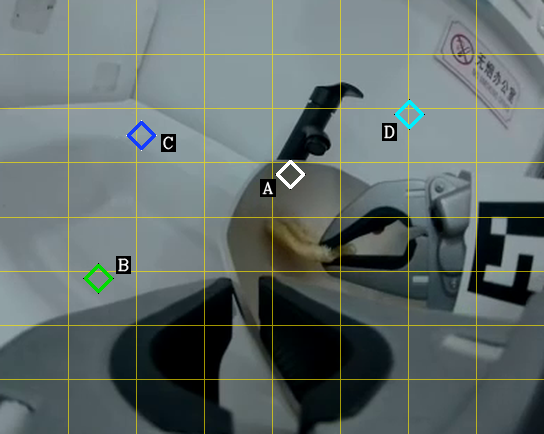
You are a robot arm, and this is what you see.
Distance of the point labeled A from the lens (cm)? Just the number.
22.6
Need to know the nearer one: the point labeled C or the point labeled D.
point labeled C
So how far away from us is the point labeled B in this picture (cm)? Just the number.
19.4
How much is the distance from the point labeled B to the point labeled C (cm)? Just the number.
21.0
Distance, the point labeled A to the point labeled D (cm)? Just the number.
31.1
